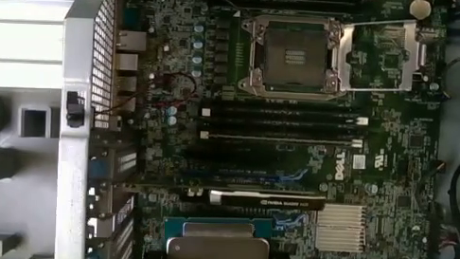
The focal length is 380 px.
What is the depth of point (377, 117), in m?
0.357
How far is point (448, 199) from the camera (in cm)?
37.0
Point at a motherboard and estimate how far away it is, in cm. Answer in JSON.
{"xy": [285, 98], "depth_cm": 35.4}
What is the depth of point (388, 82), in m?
0.355
